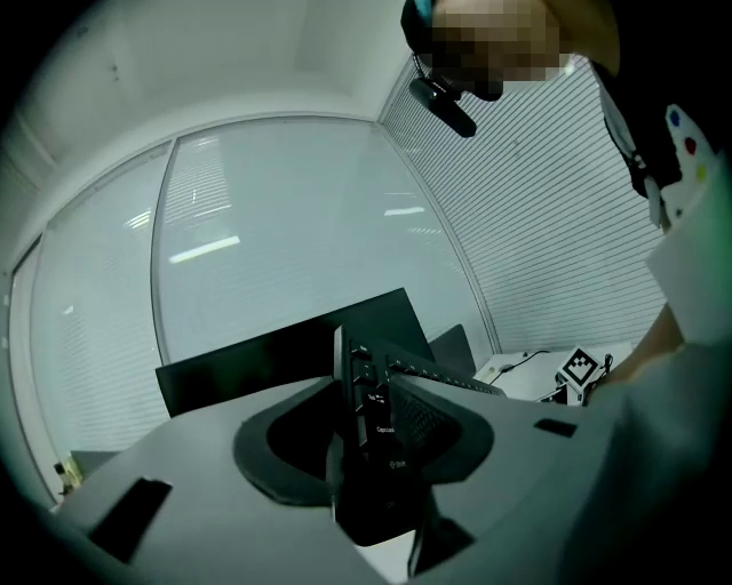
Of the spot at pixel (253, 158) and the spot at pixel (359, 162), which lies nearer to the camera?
spot at pixel (253, 158)
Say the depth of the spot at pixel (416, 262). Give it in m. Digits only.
0.732
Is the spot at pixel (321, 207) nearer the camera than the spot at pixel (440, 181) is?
yes
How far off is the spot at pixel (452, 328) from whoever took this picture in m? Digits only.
0.636
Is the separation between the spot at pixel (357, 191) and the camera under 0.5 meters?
no
